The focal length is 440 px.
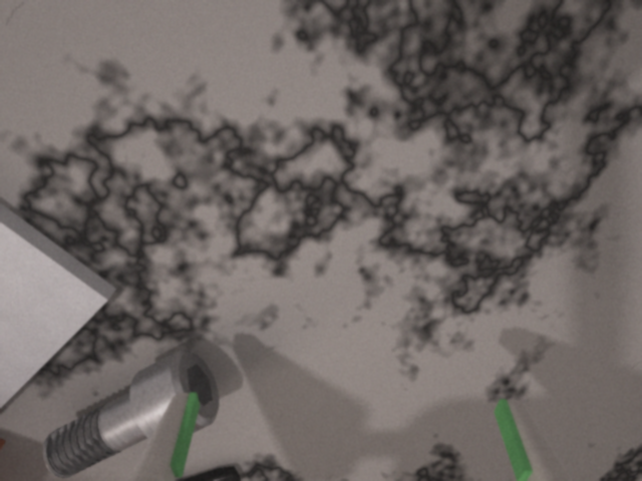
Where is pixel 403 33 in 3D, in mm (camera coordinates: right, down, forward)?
(22, -55, 116)

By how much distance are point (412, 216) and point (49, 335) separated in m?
0.116

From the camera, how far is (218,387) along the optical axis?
15.2 centimetres

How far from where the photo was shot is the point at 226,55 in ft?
0.374

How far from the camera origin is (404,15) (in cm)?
11.4

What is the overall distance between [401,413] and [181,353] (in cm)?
8.5

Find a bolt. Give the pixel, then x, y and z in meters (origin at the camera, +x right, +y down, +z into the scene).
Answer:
(131, 416), at (-0.057, 0.053, 0.131)

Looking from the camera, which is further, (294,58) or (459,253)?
(459,253)

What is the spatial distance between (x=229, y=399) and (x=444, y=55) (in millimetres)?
131

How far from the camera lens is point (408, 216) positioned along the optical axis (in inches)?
5.33

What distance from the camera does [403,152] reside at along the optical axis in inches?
5.03

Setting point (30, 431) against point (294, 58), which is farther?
point (30, 431)

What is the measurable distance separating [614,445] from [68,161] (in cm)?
22.7

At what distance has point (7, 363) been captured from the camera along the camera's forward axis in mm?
133

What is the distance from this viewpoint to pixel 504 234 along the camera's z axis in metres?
0.141

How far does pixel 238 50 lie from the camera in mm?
114

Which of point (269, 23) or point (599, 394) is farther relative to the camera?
point (599, 394)

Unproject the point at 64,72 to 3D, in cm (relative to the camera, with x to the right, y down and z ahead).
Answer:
(-6.6, -4.3, 11.2)
